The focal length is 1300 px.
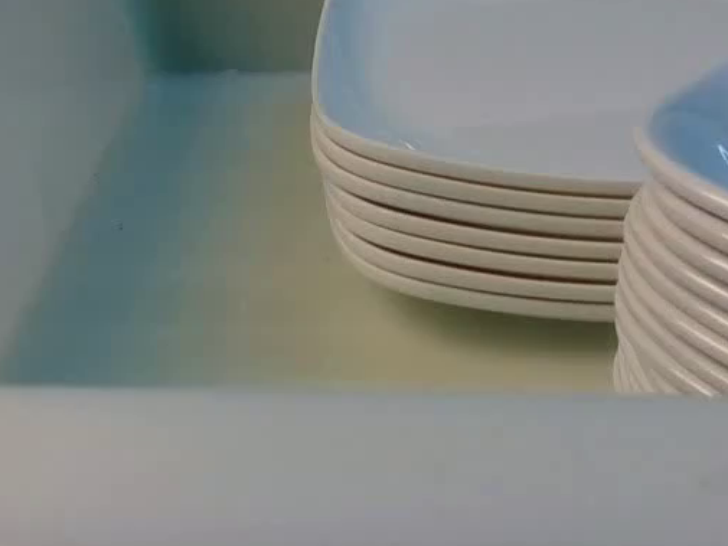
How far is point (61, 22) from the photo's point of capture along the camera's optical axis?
48.7cm

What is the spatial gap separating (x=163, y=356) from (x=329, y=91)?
9.8 cm

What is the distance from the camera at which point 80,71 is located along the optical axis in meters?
0.51

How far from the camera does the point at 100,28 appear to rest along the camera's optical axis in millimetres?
534

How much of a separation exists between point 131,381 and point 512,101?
0.490ft

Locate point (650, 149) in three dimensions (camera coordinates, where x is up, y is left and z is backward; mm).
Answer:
(24, -57, -260)

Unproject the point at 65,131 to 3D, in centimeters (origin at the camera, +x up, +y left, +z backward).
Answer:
(5.1, 10.9, -48.7)

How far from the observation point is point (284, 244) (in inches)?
18.57

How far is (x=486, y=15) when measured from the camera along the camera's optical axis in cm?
48.5

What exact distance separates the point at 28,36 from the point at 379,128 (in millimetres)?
135

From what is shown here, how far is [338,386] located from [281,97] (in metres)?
0.23

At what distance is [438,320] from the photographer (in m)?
0.42

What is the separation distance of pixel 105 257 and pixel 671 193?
26.0 centimetres

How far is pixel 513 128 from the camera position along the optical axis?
0.41m

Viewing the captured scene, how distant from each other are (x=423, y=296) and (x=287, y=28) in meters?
0.24

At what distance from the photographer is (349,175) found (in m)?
0.38

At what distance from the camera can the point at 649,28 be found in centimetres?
47.1

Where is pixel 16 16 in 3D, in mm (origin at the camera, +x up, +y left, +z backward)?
(85, 115, -445)
